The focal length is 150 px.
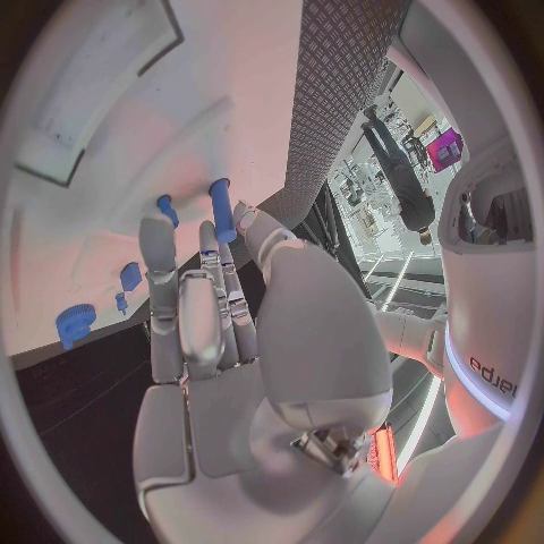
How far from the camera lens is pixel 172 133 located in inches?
2.46

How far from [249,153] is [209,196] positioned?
51 millimetres

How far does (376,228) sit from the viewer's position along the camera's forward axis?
10.682ft

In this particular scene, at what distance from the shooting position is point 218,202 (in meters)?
0.118

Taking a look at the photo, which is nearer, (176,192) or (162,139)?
(162,139)

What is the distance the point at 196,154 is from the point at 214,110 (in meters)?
0.028

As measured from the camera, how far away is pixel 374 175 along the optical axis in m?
2.624

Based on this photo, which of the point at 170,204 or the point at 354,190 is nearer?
the point at 170,204

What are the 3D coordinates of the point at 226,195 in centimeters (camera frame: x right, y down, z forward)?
(-3.5, -5.2, 12.1)

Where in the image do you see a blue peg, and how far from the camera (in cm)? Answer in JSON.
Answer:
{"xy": [221, 210], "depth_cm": 11.6}

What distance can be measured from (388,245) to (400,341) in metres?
4.192

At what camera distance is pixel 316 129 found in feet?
0.477

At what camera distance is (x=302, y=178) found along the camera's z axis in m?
0.252

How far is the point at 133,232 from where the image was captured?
10.0 cm

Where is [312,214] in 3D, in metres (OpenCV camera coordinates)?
(0.235, -0.240, 0.760)

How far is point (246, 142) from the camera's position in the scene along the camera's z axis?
0.109m

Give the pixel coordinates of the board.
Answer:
(126, 149)

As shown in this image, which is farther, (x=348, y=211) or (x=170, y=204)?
(x=348, y=211)

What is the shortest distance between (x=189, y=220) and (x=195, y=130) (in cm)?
8.9
